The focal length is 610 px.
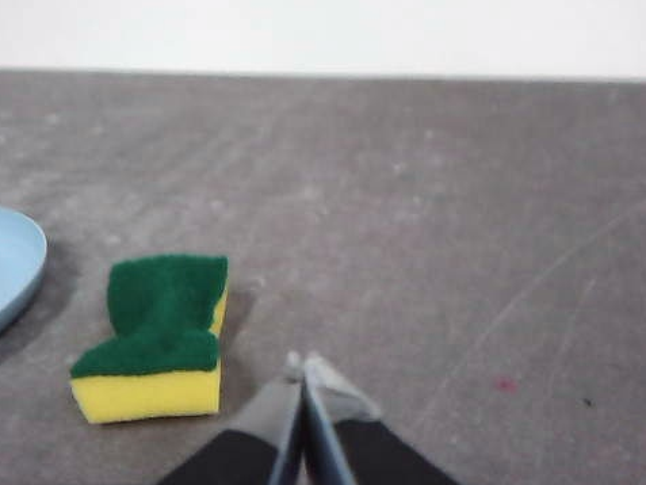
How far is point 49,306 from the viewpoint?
1.232ft

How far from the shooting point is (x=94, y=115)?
694mm

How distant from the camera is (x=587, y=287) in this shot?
0.372 meters

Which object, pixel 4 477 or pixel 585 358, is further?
pixel 585 358

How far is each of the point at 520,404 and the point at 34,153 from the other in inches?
20.28

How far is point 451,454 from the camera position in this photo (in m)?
0.270

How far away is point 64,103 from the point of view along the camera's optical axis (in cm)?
73.7

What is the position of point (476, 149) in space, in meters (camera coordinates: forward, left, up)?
(0.564, -0.139, 0.085)

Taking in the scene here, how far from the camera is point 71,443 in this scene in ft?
0.923

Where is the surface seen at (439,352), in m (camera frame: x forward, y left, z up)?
(0.327, -0.062, -0.059)

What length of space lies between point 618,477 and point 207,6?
0.725 m

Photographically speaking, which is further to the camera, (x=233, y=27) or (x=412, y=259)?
(x=233, y=27)

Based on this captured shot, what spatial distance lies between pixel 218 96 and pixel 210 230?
0.336 meters

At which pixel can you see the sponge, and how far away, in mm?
[155,336], 289 mm

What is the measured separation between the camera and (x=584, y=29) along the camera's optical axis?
0.710 m

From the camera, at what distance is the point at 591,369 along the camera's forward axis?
1.025ft

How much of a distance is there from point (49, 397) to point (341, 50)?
598 mm

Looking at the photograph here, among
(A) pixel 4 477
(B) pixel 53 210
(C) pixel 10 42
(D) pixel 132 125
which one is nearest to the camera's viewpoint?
(A) pixel 4 477
